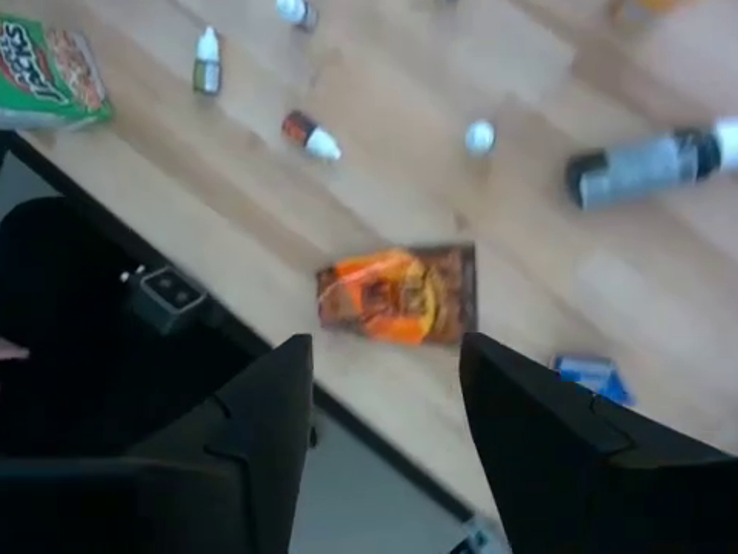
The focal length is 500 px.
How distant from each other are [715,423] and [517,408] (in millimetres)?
368

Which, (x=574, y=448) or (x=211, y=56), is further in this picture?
(x=211, y=56)

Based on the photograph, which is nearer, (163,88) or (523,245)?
(523,245)

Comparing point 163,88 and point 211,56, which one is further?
point 163,88

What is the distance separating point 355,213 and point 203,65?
16.2cm

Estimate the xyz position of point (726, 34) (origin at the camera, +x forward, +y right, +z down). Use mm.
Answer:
(309, 216, -147)

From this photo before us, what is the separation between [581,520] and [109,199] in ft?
1.556

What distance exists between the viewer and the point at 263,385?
78mm

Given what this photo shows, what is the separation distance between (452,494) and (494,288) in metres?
0.185

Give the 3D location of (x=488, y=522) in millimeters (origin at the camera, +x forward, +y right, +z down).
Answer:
(424, 100, 207)

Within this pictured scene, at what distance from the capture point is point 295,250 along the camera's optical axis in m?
0.412

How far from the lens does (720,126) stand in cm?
30.0

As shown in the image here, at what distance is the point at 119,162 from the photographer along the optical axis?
1.424ft

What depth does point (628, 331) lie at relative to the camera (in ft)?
1.190

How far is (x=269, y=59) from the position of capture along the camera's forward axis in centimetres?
38.0

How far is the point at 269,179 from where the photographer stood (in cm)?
40.3

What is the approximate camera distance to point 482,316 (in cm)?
38.6
